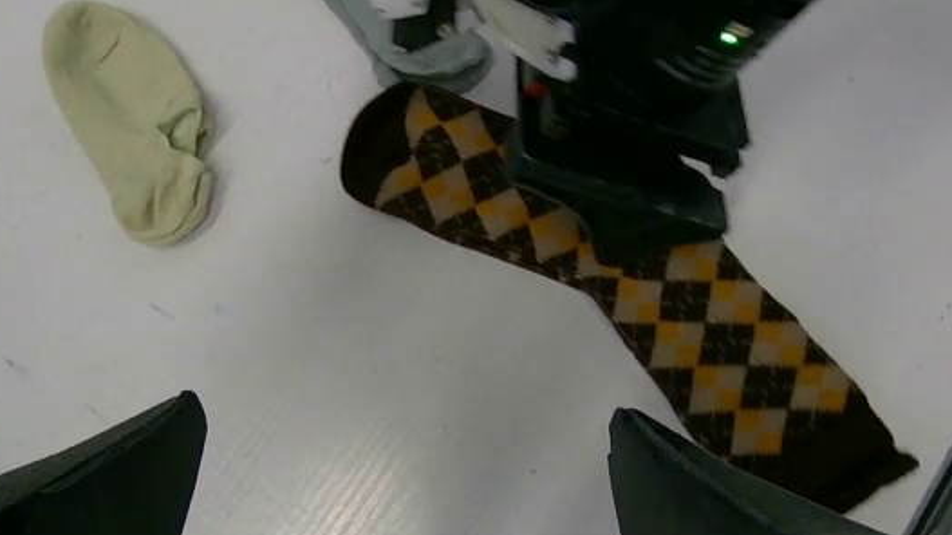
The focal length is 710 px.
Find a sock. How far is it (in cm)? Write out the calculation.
Pixel: (129, 96)
Edge pixels: (80, 143), (193, 86)
Size in the image = √((193 - 80)² + (143 - 86)²) = 127 px
Real size ≈ 7.2 cm
Depth = focal length · real size / size in the image = 710 · 7.2 / 127 = 40.3 cm
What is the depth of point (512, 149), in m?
0.26
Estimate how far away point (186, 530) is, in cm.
36.4
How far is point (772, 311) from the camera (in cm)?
35.9
